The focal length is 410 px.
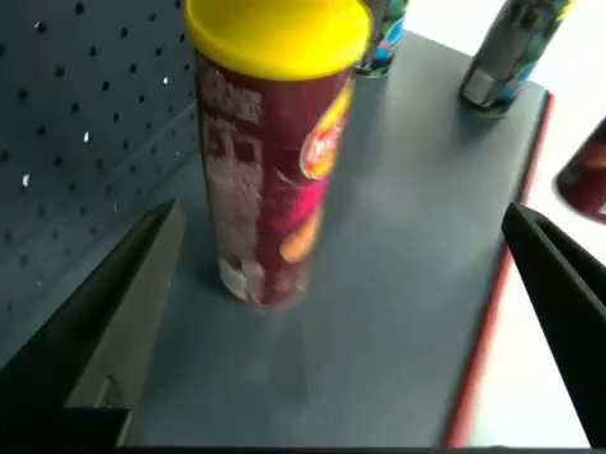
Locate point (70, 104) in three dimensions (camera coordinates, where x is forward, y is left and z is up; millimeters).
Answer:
(254, 140, 74)

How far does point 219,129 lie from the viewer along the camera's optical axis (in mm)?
179

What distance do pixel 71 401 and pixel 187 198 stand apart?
0.304m

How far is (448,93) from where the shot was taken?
48.9 centimetres

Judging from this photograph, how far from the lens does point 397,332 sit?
0.975 ft

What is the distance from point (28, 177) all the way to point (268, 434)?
0.211m

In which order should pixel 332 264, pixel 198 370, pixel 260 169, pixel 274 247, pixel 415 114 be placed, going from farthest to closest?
pixel 415 114, pixel 332 264, pixel 198 370, pixel 274 247, pixel 260 169

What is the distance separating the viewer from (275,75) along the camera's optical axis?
0.486ft

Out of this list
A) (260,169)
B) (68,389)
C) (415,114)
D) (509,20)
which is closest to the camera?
(68,389)

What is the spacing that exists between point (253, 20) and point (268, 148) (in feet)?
0.164

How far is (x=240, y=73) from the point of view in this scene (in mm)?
151

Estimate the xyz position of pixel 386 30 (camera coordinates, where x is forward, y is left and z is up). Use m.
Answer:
(0.439, -0.090, 0.208)

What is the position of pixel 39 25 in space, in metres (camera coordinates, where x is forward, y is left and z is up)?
(0.218, 0.135, 0.104)

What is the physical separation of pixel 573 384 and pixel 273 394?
207mm

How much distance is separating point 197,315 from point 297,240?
0.107 meters

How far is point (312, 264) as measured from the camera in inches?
12.94

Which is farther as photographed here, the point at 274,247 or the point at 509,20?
the point at 509,20

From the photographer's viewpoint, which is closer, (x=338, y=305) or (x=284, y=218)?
(x=284, y=218)

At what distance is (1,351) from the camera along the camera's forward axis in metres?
0.270

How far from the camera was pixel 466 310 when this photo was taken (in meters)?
0.312

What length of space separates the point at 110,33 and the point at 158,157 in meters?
0.109

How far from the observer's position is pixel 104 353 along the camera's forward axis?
0.248ft
